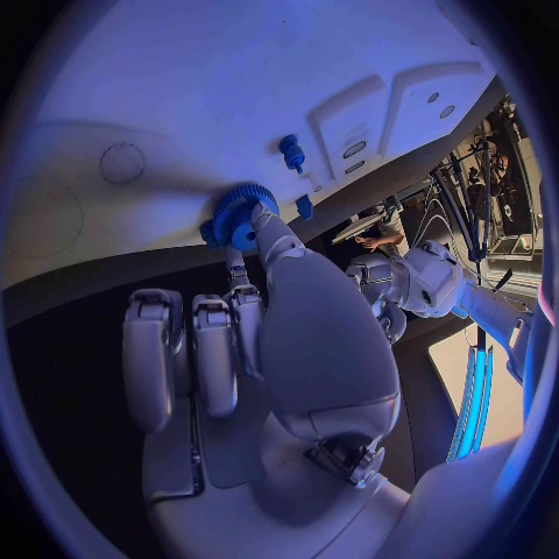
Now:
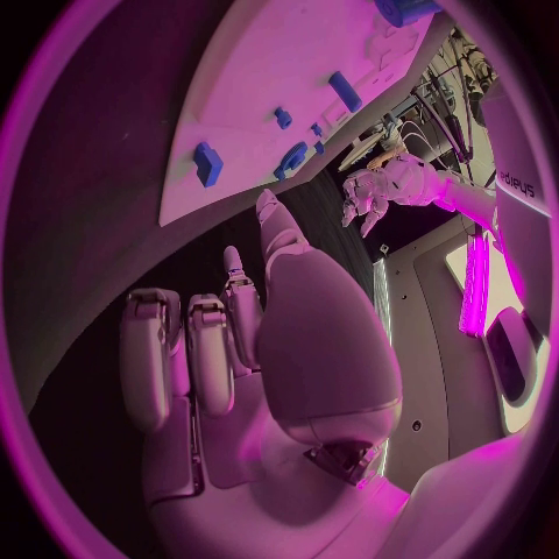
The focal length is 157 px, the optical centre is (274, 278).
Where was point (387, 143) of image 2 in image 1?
[384, 227]
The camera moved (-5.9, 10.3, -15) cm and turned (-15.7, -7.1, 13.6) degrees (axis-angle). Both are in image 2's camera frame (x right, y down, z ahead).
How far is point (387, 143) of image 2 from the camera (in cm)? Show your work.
Match in image 1: (384, 227)
Lens distortion: too large to triangulate
Depth by eye ≈ 117.6 cm
